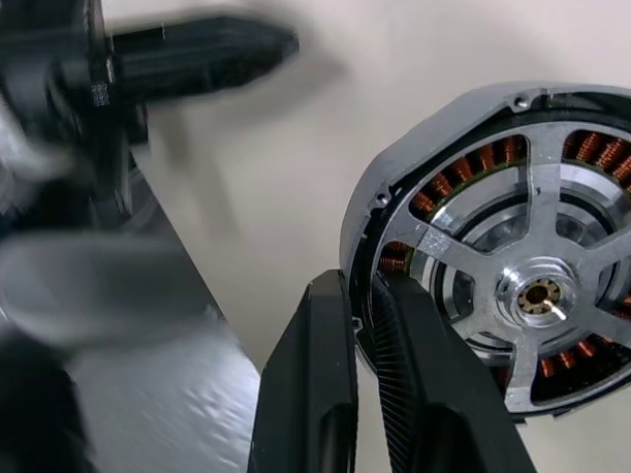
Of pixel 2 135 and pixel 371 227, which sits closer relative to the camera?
pixel 371 227

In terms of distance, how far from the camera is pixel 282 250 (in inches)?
7.17

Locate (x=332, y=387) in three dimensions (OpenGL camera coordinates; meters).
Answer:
(0.002, -0.023, -0.061)

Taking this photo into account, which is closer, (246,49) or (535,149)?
(535,149)

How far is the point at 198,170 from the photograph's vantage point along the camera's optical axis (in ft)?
0.648

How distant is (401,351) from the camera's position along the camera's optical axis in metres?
0.068

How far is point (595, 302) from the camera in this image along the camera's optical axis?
9.4 cm

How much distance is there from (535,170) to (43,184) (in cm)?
16.8

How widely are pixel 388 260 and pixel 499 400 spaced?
0.037 metres

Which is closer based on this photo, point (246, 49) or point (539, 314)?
point (539, 314)

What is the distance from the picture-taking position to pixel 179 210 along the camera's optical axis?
19.8cm

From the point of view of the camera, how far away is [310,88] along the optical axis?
7.58 inches

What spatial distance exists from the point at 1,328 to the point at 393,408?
0.260m

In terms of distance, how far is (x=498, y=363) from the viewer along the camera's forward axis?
9.4 centimetres

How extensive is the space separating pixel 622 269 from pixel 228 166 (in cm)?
15.5

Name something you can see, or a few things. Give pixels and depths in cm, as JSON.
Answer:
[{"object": "motor housing", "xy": [506, 248], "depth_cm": 8.7}]

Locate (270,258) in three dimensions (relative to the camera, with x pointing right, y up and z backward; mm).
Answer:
(-20, -10, -183)

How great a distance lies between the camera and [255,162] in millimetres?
191
